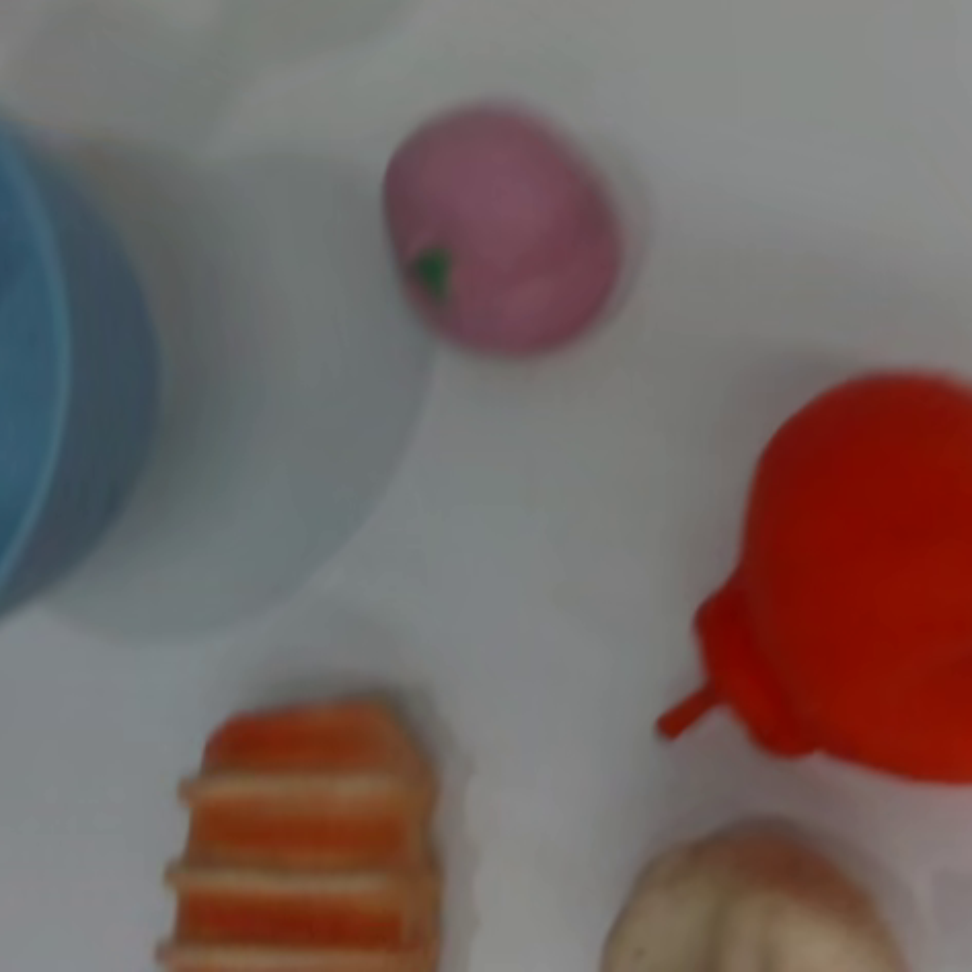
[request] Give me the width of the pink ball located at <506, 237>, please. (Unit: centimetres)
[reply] Close to 5.5 cm.
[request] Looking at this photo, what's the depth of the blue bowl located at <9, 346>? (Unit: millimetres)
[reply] 357 mm, roughly.
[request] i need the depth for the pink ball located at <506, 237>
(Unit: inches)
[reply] It's 11.5 in away.
